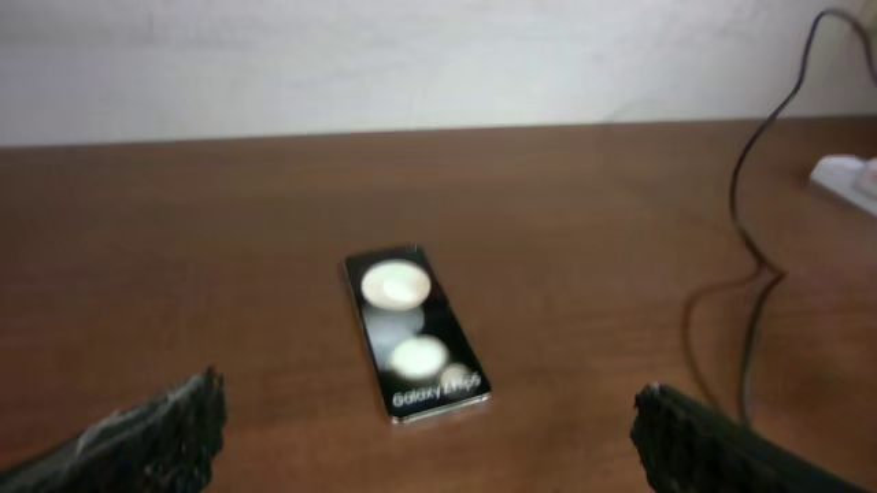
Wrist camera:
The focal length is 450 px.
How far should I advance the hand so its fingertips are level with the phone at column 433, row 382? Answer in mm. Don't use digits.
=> one hundred fifty-seven millimetres
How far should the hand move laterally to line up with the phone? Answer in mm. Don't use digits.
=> three millimetres left
